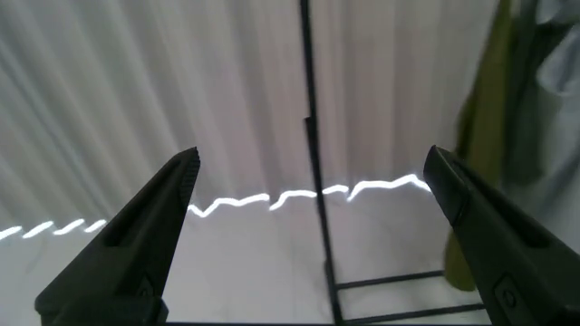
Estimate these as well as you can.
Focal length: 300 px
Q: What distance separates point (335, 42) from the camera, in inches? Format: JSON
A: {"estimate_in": 46.2}
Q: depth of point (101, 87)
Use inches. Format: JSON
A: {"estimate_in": 47.0}
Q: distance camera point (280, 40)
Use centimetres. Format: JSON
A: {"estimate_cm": 116.5}
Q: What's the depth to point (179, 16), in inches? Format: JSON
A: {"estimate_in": 42.3}
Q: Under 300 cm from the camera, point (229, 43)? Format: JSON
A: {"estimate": true}
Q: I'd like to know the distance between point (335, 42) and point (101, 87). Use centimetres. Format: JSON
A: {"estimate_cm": 98.2}
